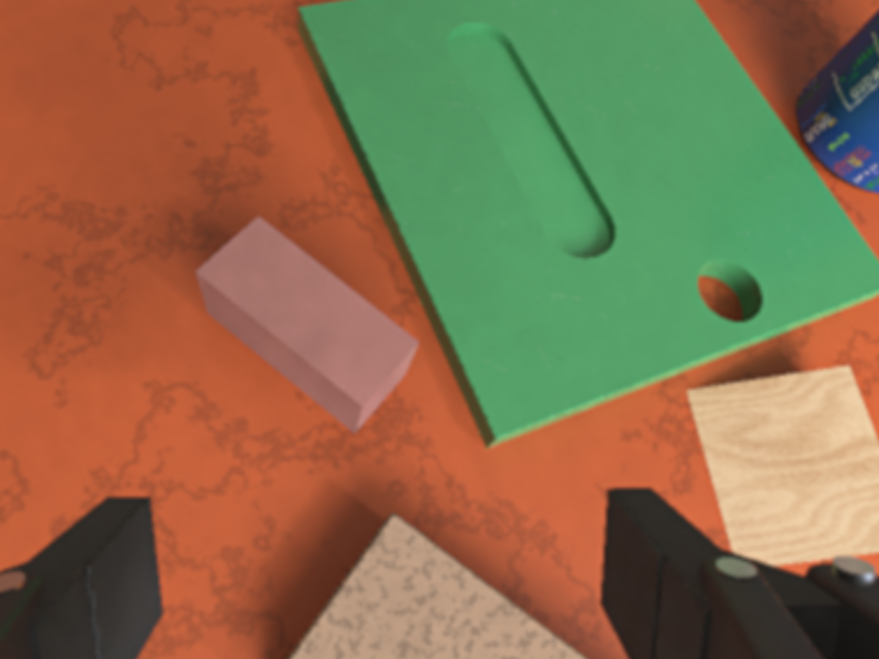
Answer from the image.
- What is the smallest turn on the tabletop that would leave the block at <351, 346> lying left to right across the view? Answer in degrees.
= 37
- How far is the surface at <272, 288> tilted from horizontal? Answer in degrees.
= 0
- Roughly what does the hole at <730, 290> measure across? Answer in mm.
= 28
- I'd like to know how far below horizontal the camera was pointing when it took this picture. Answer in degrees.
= 63
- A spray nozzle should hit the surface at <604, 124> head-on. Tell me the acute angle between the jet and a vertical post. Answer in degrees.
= 0
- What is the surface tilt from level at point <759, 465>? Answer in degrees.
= 18
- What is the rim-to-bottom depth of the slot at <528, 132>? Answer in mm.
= 6
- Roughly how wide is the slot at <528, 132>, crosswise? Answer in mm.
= 31
